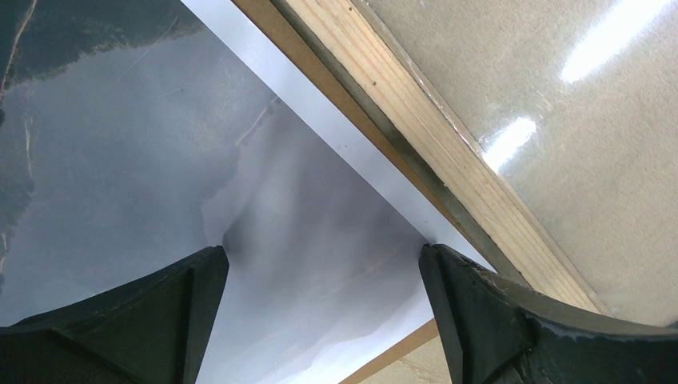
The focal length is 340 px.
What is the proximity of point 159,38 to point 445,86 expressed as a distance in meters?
0.106

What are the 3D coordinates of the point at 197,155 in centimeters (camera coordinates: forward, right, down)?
(13.9, -5.9, -1.6)

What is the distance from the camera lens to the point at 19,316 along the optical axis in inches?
6.85

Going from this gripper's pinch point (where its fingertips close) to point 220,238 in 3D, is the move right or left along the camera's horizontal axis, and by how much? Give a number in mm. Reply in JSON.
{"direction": "left", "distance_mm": 48}

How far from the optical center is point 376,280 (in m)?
0.161

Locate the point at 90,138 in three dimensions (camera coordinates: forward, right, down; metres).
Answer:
(0.137, -0.102, -0.023)

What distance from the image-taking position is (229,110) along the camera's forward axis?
132mm

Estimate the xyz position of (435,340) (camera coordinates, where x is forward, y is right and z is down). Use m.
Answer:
(0.177, 0.047, 0.075)

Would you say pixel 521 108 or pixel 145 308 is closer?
pixel 145 308

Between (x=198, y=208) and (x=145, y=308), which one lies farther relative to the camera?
(x=198, y=208)

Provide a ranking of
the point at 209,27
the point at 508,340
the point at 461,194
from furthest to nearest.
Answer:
the point at 461,194 → the point at 209,27 → the point at 508,340

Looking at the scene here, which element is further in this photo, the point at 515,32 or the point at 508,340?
the point at 515,32

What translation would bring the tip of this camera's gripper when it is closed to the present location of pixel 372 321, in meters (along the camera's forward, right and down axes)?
(0.022, 0.022, 0.038)

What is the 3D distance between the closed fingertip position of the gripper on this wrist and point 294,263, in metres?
0.019

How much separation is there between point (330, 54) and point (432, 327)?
5.34 inches

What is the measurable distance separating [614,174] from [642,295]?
0.226 feet

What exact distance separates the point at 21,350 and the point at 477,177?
13.9 centimetres

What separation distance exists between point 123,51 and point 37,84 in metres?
0.038

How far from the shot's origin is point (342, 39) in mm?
119

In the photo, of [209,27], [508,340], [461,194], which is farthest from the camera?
[461,194]

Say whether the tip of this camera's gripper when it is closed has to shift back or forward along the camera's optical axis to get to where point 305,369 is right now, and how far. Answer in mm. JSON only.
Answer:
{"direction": "forward", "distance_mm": 36}

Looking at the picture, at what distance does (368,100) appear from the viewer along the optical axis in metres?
0.131

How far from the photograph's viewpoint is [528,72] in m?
0.128

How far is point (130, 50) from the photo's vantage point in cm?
12.4

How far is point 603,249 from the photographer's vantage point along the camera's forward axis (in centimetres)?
15.6

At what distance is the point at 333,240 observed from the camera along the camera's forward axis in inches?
6.04

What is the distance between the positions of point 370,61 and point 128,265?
0.143 metres
